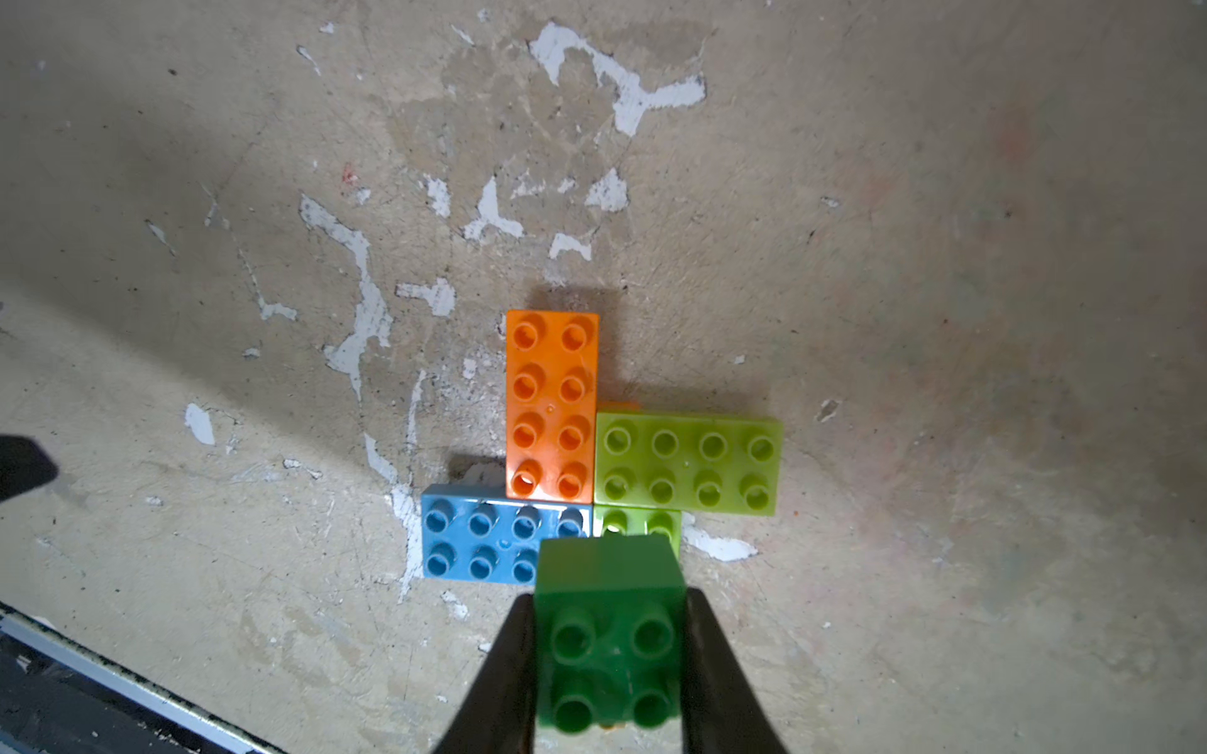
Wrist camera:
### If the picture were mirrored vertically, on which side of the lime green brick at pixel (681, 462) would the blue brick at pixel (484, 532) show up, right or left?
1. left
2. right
1

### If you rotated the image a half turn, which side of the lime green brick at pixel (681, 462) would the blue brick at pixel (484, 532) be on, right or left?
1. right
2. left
1

